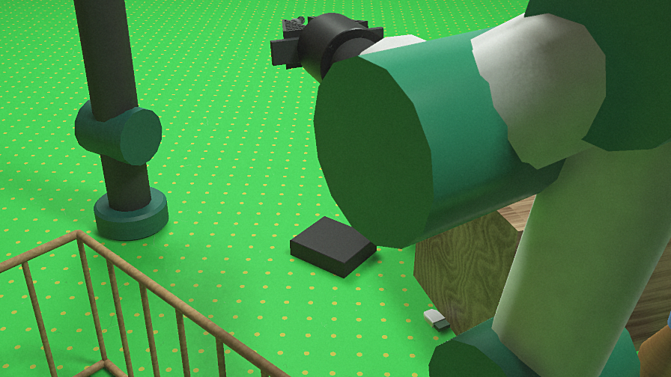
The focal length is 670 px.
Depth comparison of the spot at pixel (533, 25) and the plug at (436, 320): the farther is the plug at (436, 320).
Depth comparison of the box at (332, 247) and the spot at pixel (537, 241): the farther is the box at (332, 247).
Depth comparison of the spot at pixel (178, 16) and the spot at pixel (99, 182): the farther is the spot at pixel (178, 16).
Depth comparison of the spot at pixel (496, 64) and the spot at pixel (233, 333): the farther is the spot at pixel (233, 333).
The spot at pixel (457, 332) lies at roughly 0.714 m from the camera.
